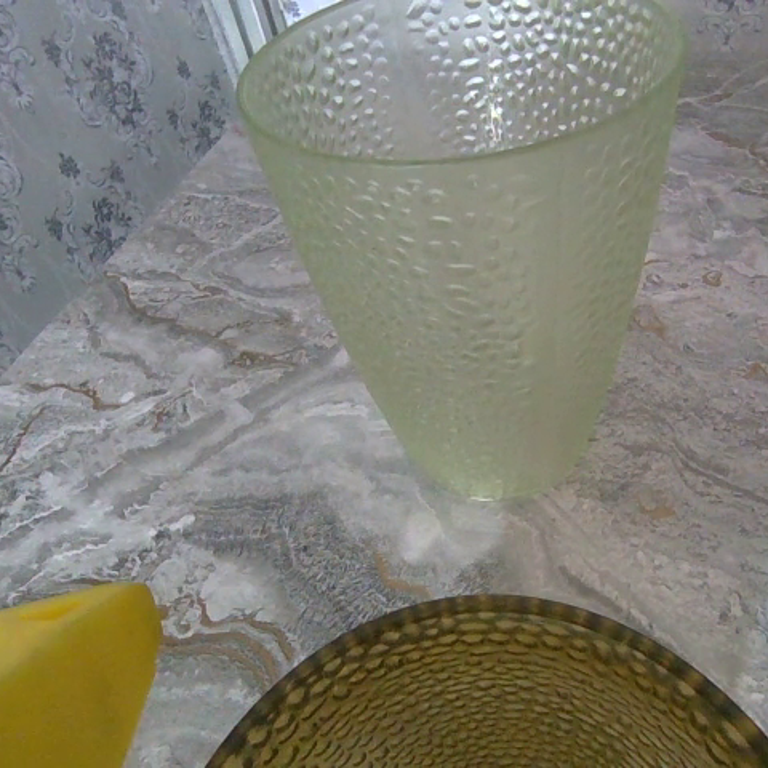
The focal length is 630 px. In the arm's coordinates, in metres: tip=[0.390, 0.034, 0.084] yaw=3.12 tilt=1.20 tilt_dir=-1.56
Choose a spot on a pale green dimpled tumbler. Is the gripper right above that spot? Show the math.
Pale green dimpled tumbler: at (468, 240)
Spot straight below the gripper: (495, 738)
Offset right in the picture ≈ 0.004 m
Offset up in the picture ≈ 0.044 m
Picture right, in the arm's axes = (cos(yaw), sin(yaw)) = (cos(3.12), sin(3.12)) = (-1.000, 0.022)
Picture up, in the arm's axes = (-sin(yaw), cos(yaw)) = (-0.022, -1.000)
Move = offset right × picture right + offset up × picture up = 0.004 × (-1.000, 0.022) + 0.044 × (-0.022, -1.000) = (-0.005, -0.044) m
New position = tip + move = (0.390, 0.034) + (-0.005, -0.044) = (0.385, -0.010) m
Length of the move = √((-0.005)² + (-0.044)²) = 0.044 m
Lined up (within 0.02 m)? 0.044 ≥ 0.02, so no
